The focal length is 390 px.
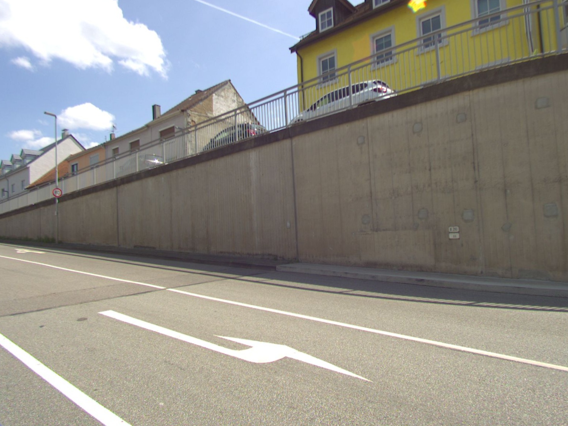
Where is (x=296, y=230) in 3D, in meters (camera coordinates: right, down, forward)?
(0.38, 0.53, 12.13)

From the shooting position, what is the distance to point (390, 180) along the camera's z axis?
10.2 metres

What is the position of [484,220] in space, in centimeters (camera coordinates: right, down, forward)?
(452, 16, 872)

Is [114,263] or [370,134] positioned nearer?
[370,134]

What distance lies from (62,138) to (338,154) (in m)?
54.9

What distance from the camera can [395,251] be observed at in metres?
10.0

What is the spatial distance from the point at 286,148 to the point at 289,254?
10.8ft

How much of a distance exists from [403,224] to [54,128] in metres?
24.4

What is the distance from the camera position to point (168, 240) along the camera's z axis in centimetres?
1685

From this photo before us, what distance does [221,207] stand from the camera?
1457 centimetres

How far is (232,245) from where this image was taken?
46.2 feet

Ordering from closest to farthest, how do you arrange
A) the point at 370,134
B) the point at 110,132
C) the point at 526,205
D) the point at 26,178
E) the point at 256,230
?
the point at 526,205 < the point at 370,134 < the point at 256,230 < the point at 110,132 < the point at 26,178

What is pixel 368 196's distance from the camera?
1055cm

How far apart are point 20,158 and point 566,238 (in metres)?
61.1

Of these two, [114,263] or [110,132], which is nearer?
[114,263]

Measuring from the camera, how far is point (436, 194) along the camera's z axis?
369 inches

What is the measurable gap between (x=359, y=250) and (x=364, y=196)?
144 cm

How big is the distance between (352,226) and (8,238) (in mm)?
34047

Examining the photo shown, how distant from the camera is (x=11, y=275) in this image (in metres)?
11.4

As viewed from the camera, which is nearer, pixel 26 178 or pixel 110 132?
pixel 110 132

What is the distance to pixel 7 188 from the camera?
181 feet

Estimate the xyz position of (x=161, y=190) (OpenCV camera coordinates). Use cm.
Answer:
(-549, -99, 1729)

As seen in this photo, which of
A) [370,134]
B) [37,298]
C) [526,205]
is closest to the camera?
[37,298]
